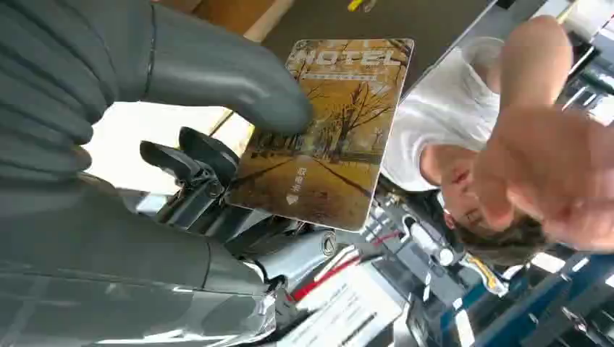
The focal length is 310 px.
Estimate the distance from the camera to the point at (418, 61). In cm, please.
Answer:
Approximately 31.4 cm.
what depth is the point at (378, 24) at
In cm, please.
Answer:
Approximately 35.9 cm.
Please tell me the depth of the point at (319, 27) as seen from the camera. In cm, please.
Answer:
Approximately 40.9 cm.
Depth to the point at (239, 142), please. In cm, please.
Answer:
Approximately 62.2 cm.
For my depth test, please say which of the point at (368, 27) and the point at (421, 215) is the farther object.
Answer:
The point at (421, 215).
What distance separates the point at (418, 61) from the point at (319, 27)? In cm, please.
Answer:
Approximately 15.6 cm.
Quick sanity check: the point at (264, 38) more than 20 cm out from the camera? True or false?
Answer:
True.
